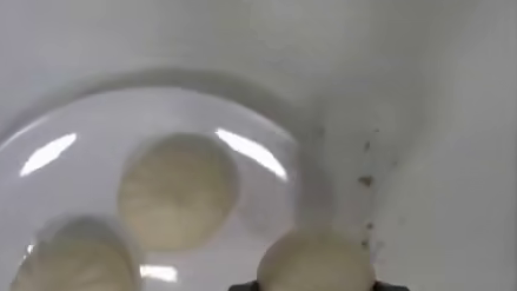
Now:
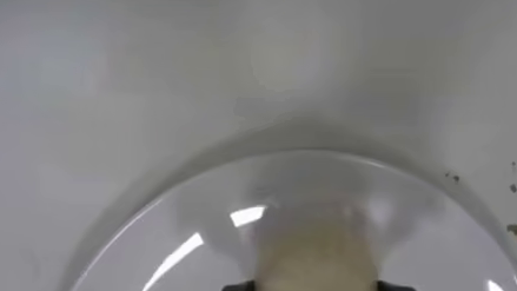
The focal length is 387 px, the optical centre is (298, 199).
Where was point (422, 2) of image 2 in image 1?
[291, 27]
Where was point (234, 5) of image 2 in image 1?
[143, 1]
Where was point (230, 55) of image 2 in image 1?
[132, 39]
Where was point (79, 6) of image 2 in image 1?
out of view
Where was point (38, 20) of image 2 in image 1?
out of view
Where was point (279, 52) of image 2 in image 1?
[172, 44]
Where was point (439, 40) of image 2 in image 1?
[300, 58]
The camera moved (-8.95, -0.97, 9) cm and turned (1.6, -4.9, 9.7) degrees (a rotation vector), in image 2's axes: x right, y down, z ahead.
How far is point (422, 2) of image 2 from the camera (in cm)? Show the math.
In image 1: (291, 27)
Lens distortion: small
With the camera's turn undone = (291, 27) rotated by (-1.6, 4.9, -9.7) degrees = (296, 41)
Parallax in x = 296 - 422 = -126 px
Pixels from centre = 296 - 298 = -2 px
Depth = (focal length * move right - pixels from centre * move ahead) / parallax = (387 * (-8.95) - (-2) * 9) / (-126) = (-3463.65 - (-18)) / (-126) = -3445.65 / (-126) = 27.3 cm
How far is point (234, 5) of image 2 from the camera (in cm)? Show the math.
In image 1: (143, 1)
Lens distortion: small
With the camera's turn undone = (143, 1) rotated by (-1.6, 4.9, -9.7) degrees = (153, 45)
Parallax in x = 153 - 234 = -81 px
Pixels from centre = 153 - 298 = -145 px
Depth = (focal length * move right - pixels from centre * move ahead) / parallax = (387 * (-8.95) - (-145) * 9) / (-81) = (-3463.65 - (-1305)) / (-81) = -2158.65 / (-81) = 26.7 cm
